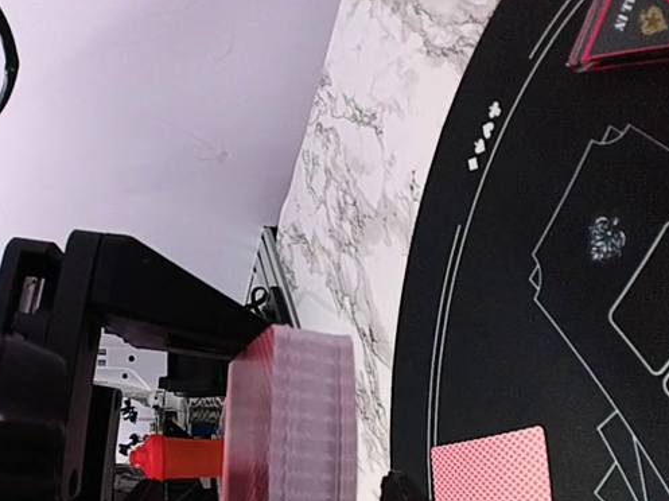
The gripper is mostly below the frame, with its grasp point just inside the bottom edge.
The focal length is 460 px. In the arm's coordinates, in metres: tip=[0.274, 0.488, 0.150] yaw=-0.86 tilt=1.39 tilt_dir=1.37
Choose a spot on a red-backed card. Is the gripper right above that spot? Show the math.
Red-backed card: at (490, 482)
Going straight down, the gripper lands at: (620, 444)
Error right in the image ≈ -0.079 m
Error up in the image ≈ -0.009 m
Image right, in the arm's axes = (cos(yaw), sin(yaw)) = (cos(-0.86), sin(-0.86)) = (0.652, -0.758)
Image up, in the arm's axes = (-sin(yaw), cos(yaw)) = (0.758, 0.652)
Move = error right × image right + error up × image up = -0.079 × (0.652, -0.758) + (-0.009) × (0.758, 0.652) = (-0.058, 0.054) m
Goal = tip + move = (0.274, 0.488) + (-0.058, 0.054) = (0.216, 0.542) m
Length of the move = √((-0.058)² + 0.054²) = 0.079 m
Lined up (within 0.02 m)? 0.079 ≥ 0.02, so no
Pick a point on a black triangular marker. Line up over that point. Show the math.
Black triangular marker: at (640, 22)
Going straight down, the gripper lands at: (620, 444)
Error right in the image ≈ 0.074 m
Error up in the image ≈ 0.140 m
Image right, in the arm's axes = (cos(yaw), sin(yaw)) = (cos(-0.86), sin(-0.86)) = (0.652, -0.758)
Image up, in the arm's axes = (-sin(yaw), cos(yaw)) = (0.758, 0.652)
Move = error right × image right + error up × image up = 0.074 × (0.652, -0.758) + 0.140 × (0.758, 0.652) = (0.154, 0.035) m
Goal = tip + move = (0.274, 0.488) + (0.154, 0.035) = (0.428, 0.523) m
Length of the move = √(0.154² + 0.035²) = 0.158 m
Lined up before the move (within 0.02 m)? 0.158 ≥ 0.02, so no
